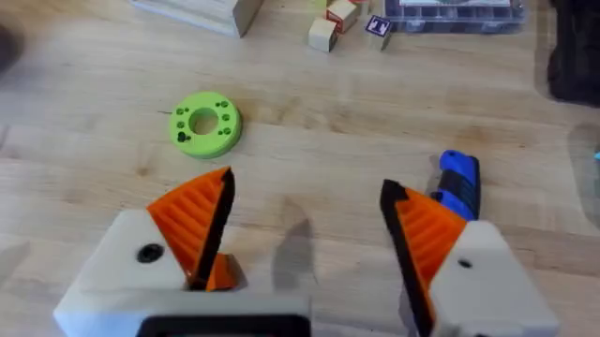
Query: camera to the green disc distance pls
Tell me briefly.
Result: Close to 43.7 centimetres.
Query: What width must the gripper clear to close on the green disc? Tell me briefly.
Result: 8.9 centimetres wide.
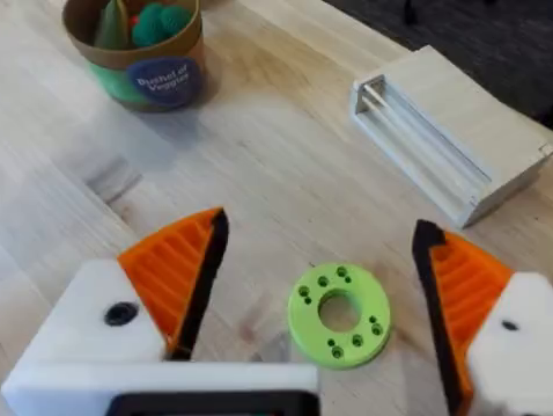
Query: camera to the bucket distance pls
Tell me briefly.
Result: Close to 43.1 centimetres.
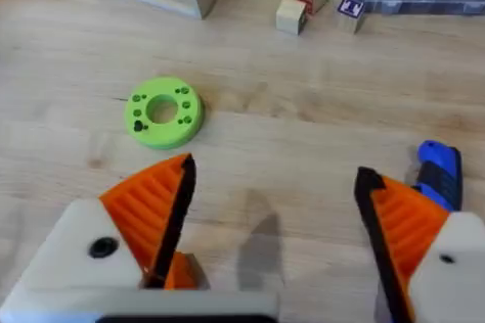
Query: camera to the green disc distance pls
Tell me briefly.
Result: Close to 44.1 centimetres.
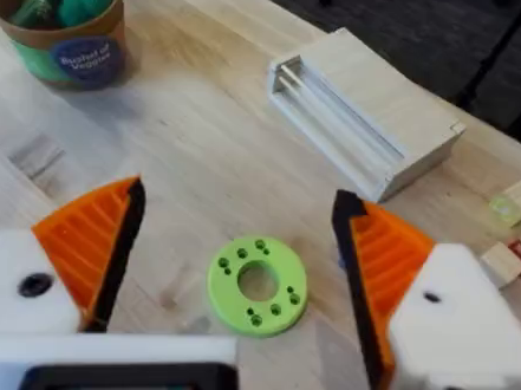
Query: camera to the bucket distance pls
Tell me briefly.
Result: Close to 45.3 centimetres.
